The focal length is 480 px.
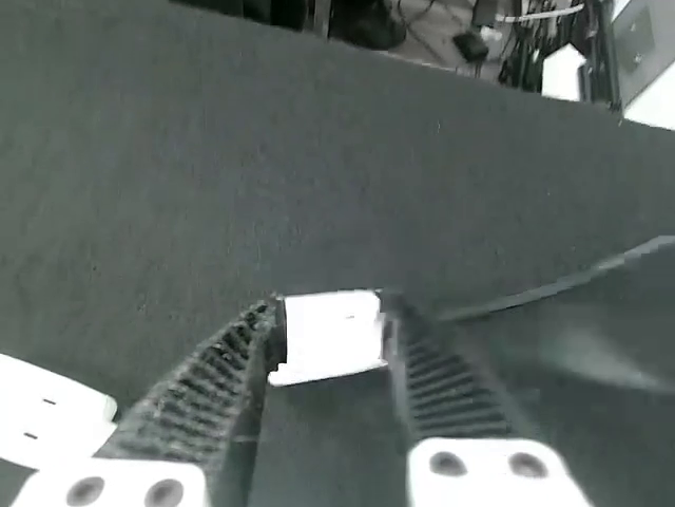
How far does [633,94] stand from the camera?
2.698 ft

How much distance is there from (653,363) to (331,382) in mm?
140

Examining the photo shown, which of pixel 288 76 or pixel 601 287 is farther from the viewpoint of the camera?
pixel 288 76

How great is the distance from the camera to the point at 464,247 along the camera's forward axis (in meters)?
0.22

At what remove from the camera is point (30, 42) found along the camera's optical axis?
251 mm

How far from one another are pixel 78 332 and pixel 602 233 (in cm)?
23.8

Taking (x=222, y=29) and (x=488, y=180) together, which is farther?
(x=222, y=29)

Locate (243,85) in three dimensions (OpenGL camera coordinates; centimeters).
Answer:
(-4.6, 8.4, -25.0)

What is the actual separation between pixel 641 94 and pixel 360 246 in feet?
2.66

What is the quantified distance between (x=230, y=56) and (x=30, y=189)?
119 mm

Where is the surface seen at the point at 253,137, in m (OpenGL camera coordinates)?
(-0.039, 0.054, -0.237)

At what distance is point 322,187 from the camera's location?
0.752 ft

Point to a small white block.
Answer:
[329, 342]

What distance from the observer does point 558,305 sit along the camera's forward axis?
21.4 centimetres

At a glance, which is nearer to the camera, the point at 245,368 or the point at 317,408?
the point at 245,368

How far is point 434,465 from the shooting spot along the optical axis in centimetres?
7.6

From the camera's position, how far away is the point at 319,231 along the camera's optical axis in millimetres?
219

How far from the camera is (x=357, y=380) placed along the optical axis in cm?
19.4
